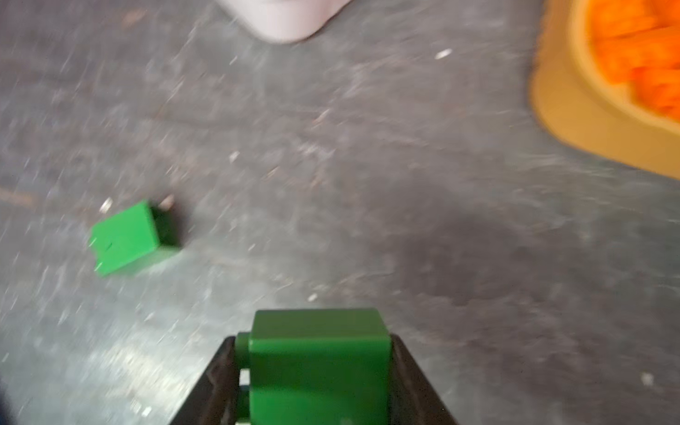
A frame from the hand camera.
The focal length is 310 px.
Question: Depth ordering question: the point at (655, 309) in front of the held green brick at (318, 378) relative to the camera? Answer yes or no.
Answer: no

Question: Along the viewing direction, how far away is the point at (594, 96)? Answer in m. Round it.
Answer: approx. 0.18 metres

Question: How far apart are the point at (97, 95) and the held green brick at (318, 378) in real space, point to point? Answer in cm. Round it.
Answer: approx. 28 centimetres

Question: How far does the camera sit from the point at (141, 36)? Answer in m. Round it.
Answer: approx. 0.25 metres

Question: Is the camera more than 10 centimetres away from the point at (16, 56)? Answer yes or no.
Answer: yes

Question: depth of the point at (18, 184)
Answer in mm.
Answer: approx. 222 millimetres

